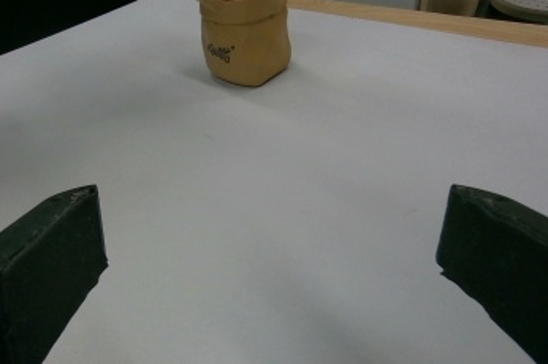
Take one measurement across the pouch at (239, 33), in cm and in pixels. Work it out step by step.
Real span ≈ 7.6 cm
Edge pixels: (202, 37), (287, 30)
Span in pixels = √((287 − 202)² + (37 − 30)²) = 85 px
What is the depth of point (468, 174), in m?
0.197
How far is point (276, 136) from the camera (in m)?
0.254
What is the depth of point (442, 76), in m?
0.277
